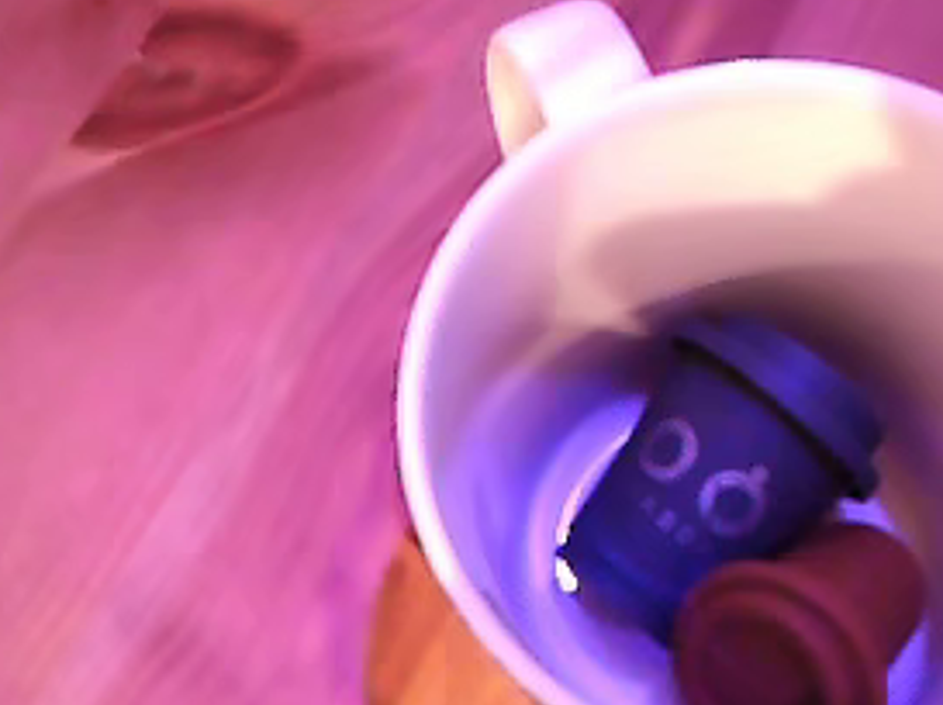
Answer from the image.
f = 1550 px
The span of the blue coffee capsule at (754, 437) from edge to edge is 0.03 m.
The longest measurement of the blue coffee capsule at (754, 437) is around 0.04 m.
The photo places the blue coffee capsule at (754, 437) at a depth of 0.21 m.
